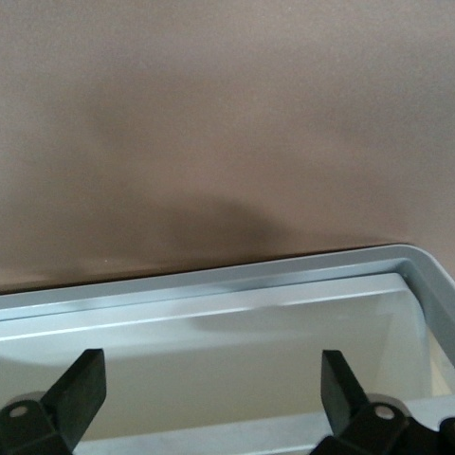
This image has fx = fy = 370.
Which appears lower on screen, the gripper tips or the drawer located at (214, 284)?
the gripper tips
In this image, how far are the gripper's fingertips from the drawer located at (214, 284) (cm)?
~4.3 centimetres
